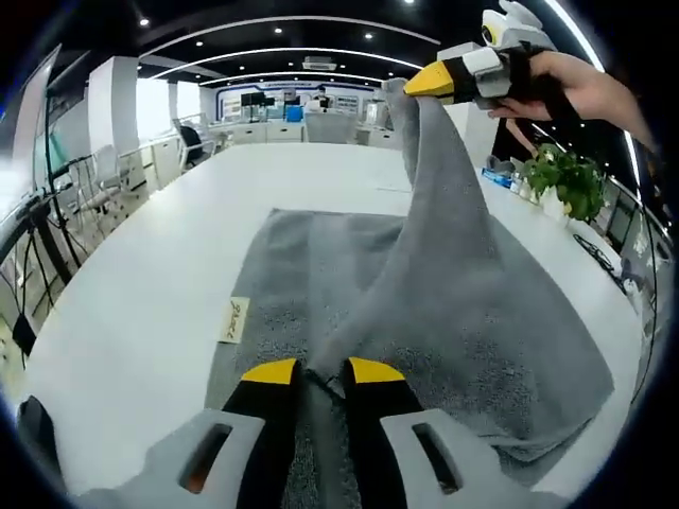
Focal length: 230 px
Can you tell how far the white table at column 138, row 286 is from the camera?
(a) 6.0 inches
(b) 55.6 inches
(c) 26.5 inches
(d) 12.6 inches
a
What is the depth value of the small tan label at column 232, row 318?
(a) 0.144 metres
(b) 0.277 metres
a
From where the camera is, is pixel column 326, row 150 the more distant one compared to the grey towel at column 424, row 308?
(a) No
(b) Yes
b
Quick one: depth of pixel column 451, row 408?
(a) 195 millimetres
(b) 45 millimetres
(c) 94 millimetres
c
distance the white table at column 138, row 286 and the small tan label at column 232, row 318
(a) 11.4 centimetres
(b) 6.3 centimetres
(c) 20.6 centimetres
a
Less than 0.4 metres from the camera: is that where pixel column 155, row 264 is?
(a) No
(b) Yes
b
